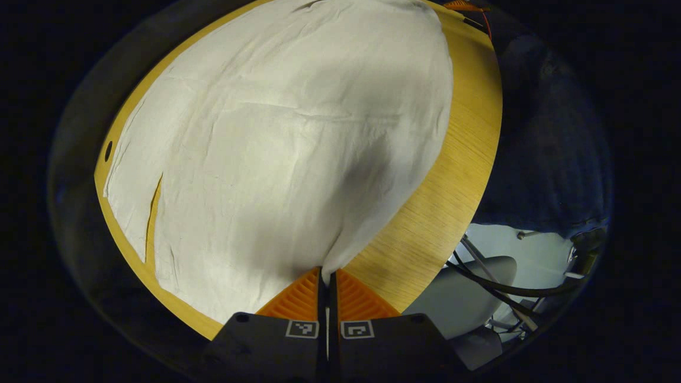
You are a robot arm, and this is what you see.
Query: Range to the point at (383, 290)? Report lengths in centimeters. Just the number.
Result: 13
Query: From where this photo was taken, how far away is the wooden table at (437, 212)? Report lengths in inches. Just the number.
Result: 5
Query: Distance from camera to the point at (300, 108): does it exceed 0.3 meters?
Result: no
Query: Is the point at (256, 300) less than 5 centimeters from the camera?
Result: no
